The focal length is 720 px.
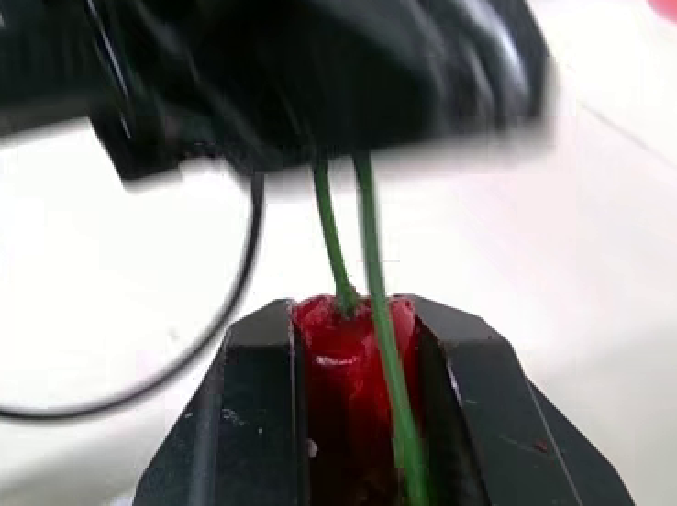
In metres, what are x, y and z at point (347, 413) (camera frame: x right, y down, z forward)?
(0.001, 0.017, 0.077)

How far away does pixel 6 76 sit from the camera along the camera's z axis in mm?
107

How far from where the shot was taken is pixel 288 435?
0.209 feet

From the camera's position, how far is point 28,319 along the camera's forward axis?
0.430 m

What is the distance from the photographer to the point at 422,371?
0.259 feet

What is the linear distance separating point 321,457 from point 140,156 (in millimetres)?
61

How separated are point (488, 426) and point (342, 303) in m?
0.024

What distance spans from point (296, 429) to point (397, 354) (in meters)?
0.017

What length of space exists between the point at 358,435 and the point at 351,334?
0.036ft

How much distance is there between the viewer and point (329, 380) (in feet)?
0.253

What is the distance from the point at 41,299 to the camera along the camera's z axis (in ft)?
1.448

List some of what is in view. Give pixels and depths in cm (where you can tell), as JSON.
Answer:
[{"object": "cherry", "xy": [336, 347], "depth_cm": 7.9}, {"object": "green stem", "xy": [331, 237]}]

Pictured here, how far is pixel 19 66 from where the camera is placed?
10.7cm

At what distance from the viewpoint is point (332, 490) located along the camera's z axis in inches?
3.06

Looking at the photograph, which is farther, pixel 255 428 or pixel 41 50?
pixel 41 50

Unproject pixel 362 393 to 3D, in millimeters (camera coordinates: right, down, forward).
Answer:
(2, 15, 77)
